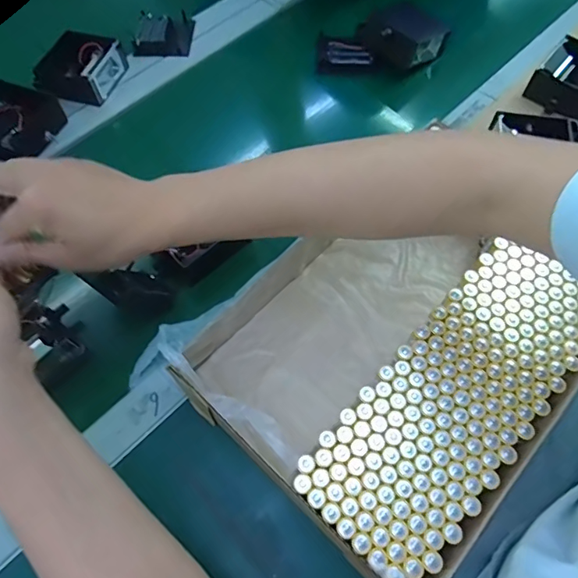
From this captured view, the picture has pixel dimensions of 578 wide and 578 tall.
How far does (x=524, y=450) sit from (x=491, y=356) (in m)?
0.07

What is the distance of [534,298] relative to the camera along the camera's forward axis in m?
0.42

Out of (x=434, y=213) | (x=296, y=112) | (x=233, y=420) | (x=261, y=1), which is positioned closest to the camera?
(x=434, y=213)

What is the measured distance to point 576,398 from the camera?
1.269ft

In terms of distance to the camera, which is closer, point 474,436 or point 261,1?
point 474,436

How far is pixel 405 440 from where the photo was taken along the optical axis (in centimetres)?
36.4

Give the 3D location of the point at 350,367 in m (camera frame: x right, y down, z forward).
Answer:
(0.057, 0.072, 0.435)

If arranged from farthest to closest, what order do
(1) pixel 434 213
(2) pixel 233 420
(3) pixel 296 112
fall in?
(3) pixel 296 112 > (2) pixel 233 420 > (1) pixel 434 213

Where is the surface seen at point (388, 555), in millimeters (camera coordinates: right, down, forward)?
(69, 185, 330)

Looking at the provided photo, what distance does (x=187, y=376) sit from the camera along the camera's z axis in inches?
15.15

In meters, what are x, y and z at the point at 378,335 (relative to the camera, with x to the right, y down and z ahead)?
(0.085, 0.043, 0.449)

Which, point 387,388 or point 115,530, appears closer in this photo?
point 115,530

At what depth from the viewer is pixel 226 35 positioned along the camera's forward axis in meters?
0.68

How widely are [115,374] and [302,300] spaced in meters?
0.23

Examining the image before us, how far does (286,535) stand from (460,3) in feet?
3.19

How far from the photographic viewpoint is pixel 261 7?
69.6 centimetres

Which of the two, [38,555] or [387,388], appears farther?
[387,388]

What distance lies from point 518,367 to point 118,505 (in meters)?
0.32

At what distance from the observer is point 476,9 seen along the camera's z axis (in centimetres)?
92.9

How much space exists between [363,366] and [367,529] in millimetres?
140

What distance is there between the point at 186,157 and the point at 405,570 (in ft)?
2.99

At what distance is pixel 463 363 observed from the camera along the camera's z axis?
39.2 centimetres

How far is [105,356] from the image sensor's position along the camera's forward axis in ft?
1.68
